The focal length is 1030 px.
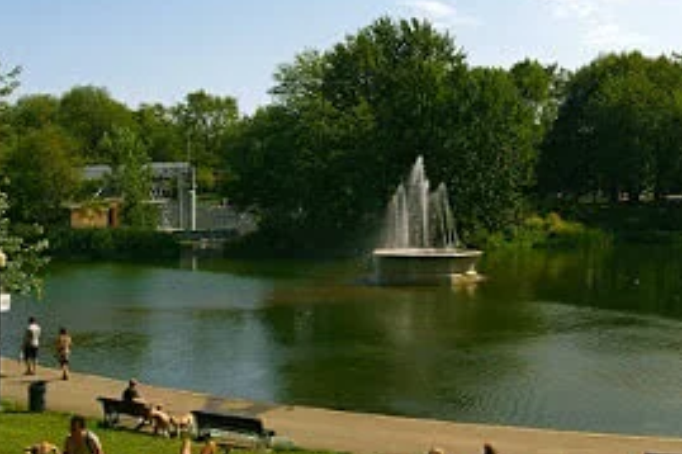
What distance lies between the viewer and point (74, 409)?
24.9 m

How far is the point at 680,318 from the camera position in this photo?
43.2 m

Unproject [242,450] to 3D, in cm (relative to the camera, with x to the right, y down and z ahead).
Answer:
(-185, 425, 1982)

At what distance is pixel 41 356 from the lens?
3456cm

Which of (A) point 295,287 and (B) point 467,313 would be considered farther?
(A) point 295,287

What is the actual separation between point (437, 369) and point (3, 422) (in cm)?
1381

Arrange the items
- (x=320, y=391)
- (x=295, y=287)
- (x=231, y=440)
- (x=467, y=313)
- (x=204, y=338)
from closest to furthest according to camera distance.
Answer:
(x=231, y=440)
(x=320, y=391)
(x=204, y=338)
(x=467, y=313)
(x=295, y=287)

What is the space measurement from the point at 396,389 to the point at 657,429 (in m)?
7.81

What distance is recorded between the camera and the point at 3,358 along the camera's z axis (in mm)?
33419

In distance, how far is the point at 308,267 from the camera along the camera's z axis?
75.2 m

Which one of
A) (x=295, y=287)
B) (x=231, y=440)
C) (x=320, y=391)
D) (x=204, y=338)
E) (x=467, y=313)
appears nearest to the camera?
(x=231, y=440)

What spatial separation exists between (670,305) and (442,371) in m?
20.8

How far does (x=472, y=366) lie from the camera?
3235 cm

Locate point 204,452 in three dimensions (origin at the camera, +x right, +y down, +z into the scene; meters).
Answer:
(-2.24, 3.75, 17.36)

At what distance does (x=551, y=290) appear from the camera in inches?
2209

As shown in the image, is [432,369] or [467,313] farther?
[467,313]

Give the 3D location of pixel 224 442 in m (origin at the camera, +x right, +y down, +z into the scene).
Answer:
(-2.23, 4.19, 20.25)

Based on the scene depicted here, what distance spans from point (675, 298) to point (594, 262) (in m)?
24.2

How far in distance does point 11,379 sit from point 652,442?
56.5ft

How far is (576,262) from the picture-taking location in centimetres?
7572

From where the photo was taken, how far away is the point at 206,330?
4159 centimetres

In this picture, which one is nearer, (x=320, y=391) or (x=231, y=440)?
(x=231, y=440)

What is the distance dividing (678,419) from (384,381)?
8.80 meters
